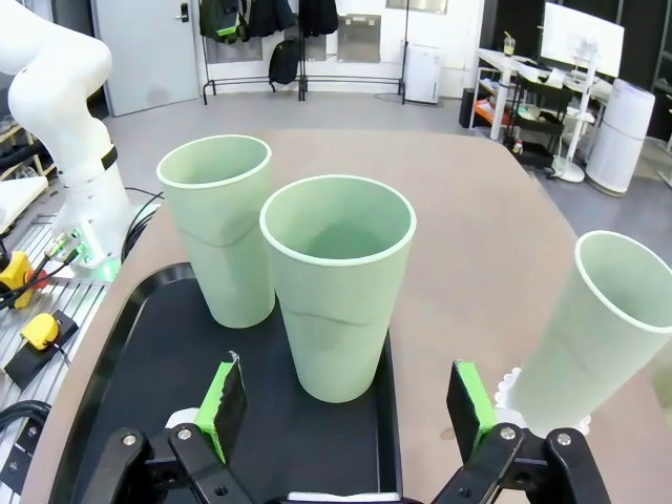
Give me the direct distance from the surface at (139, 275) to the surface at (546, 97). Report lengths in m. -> ~2.831 metres
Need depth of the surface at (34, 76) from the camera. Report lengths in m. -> Roughly 0.356 metres from the viewpoint.
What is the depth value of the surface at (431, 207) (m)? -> I'd estimate 0.510 metres.
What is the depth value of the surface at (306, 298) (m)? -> I'd say 0.201 metres.
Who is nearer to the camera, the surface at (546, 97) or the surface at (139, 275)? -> Closer: the surface at (139, 275)
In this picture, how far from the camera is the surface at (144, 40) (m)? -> The surface at (144, 40) sits about 3.152 metres away.
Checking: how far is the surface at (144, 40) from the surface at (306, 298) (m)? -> roughly 4.289 metres
